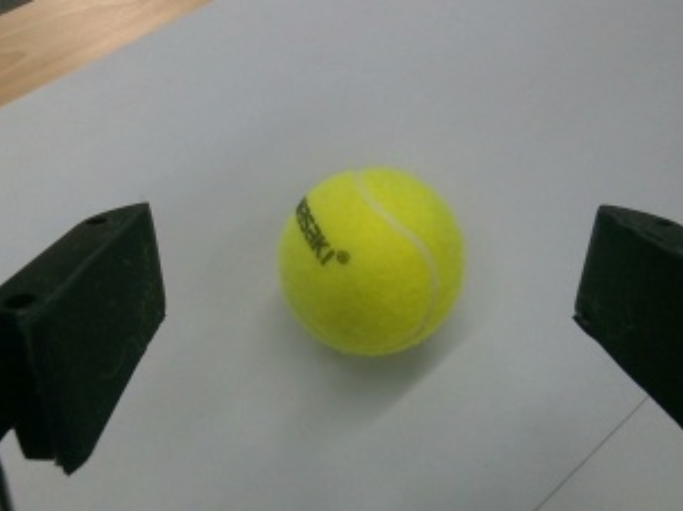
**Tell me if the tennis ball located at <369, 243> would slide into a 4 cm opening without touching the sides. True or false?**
False.

